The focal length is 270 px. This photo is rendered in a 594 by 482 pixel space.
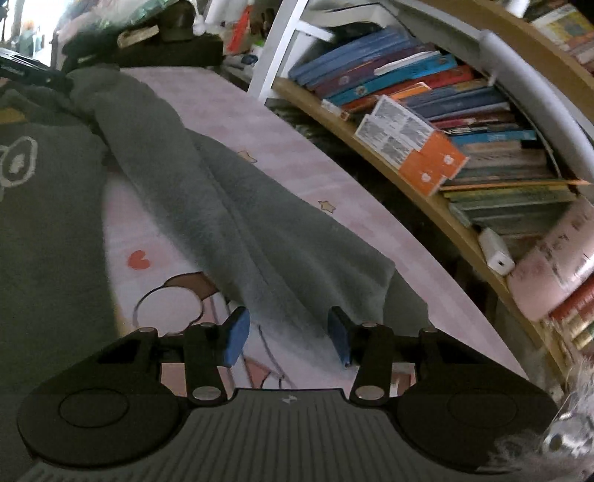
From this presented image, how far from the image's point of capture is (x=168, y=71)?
0.445m

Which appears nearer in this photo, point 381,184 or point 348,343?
point 348,343

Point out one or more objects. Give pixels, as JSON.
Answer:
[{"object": "sleeve", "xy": [230, 207]}]

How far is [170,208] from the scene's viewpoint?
191mm

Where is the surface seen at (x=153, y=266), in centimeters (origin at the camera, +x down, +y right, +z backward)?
(1.4, -9.0, -17.3)

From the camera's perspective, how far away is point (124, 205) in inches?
7.69

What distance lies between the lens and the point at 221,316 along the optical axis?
0.169 meters

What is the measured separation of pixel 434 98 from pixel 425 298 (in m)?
0.293

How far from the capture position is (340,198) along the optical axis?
1.048ft

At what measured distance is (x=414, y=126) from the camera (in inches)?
12.45

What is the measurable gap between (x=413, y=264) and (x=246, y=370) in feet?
0.720

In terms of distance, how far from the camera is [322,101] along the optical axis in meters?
0.421

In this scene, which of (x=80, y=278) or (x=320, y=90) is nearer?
(x=80, y=278)

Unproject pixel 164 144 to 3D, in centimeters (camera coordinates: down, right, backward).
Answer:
(-8.8, -10.5, -21.0)

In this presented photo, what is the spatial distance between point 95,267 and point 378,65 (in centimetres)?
46.9

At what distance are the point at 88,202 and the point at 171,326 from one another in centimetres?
11.7

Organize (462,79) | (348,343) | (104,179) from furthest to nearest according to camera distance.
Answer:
(462,79) → (104,179) → (348,343)

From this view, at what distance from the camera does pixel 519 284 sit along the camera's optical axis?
0.253 meters
